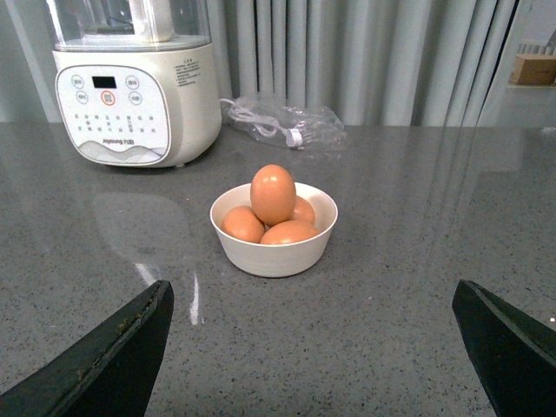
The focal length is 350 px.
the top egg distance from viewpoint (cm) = 30.2
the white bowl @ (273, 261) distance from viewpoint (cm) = 28.8
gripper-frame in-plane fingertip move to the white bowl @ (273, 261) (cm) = left by 1.4, down by 11.0
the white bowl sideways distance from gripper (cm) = left by 1.4
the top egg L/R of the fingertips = left
